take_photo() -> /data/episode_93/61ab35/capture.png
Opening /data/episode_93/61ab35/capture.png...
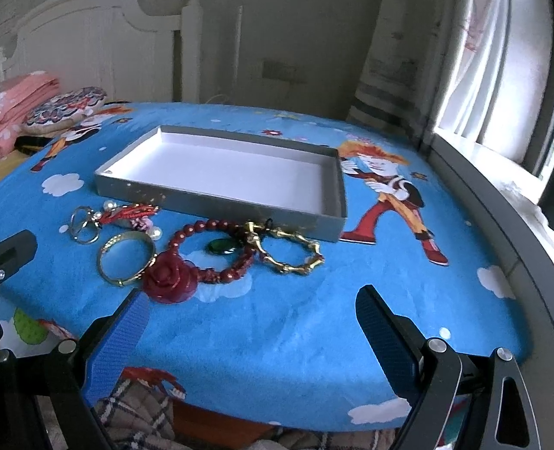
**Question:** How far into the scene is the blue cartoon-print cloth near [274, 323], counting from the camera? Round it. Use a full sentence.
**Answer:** The estimated depth of the blue cartoon-print cloth near [274, 323] from the camera is 19 cm.

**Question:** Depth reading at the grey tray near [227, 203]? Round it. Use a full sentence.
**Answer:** The range from the camera to the grey tray near [227, 203] is 26 cm.

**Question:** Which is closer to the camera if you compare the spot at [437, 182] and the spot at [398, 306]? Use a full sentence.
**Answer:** When the spot at [437, 182] and the spot at [398, 306] are compared by distance to the camera, the closer is the spot at [398, 306].

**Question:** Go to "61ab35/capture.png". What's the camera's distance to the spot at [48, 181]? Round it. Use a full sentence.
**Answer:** Relative to the camera, the spot at [48, 181] sits at a depth of 29 cm.

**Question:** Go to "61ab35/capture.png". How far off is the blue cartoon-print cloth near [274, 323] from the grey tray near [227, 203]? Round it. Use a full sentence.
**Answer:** As the crow flies, the grey tray near [227, 203] to the blue cartoon-print cloth near [274, 323] is 12 cm.

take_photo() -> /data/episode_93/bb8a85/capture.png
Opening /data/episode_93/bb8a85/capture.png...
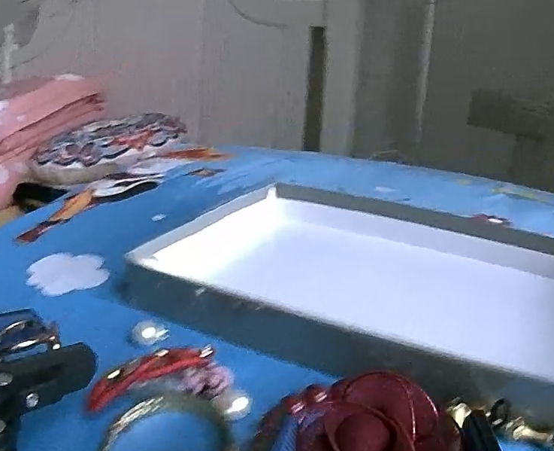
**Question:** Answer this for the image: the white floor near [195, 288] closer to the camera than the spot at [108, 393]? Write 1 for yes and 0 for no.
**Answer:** 0

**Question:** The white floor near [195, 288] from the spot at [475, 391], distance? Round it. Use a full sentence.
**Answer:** The estimated distance from the spot at [475, 391] to the white floor near [195, 288] is 15 cm.

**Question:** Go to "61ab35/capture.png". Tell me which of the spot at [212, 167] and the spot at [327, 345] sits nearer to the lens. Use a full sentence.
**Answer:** Checking the spot at [212, 167] against the spot at [327, 345], the one with less depth is the spot at [327, 345].

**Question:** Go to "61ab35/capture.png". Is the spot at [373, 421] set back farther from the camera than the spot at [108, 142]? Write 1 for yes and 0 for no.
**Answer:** 0

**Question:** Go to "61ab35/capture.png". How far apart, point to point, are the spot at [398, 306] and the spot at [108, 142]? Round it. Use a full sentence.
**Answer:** A string stretched from the spot at [398, 306] to the spot at [108, 142] would measure 52 cm.

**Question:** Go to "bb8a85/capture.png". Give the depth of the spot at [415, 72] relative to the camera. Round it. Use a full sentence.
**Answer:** The spot at [415, 72] sits 100 cm from the camera.

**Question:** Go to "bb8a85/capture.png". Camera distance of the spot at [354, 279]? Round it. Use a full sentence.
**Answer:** Seen from the camera, the spot at [354, 279] lies at a depth of 30 cm.

